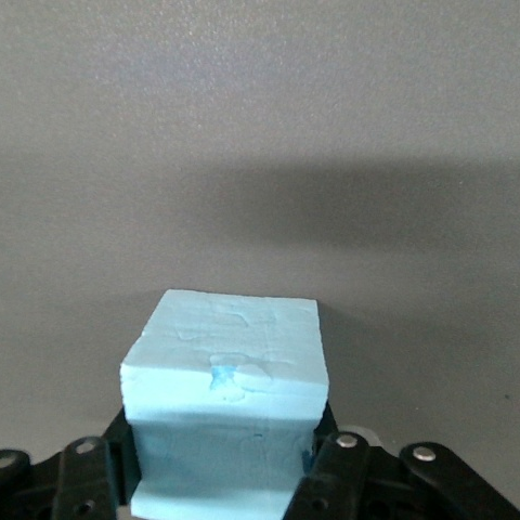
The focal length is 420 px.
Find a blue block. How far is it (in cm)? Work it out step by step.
Position in the image: (225, 376)
Endpoints: (125, 405), (324, 405)
Size in pixels = 324 − 125 = 199 px
Real size ≈ 5.8 cm
Depth = focal length × real size / size in pixels = 420 × 5.8 / 199 = 12.2 cm
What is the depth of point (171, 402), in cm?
12.1
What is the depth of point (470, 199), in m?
0.148
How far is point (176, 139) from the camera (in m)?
0.150
